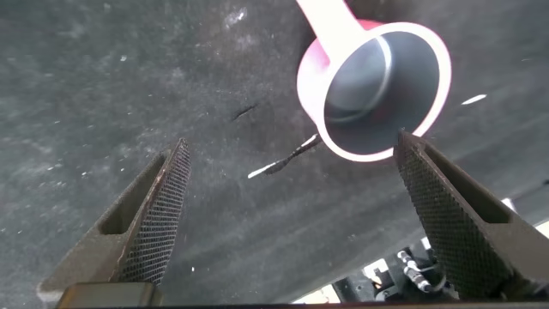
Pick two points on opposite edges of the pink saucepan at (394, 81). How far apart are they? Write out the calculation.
Actual span: about 9.6 cm
Opposite edges: (297, 80), (449, 82)
Span in pixels = sqrt((449 - 297)^2 + (82 - 80)^2) = 152 px
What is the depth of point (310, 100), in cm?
18.1
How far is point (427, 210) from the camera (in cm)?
9.7
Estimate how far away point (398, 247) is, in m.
0.360
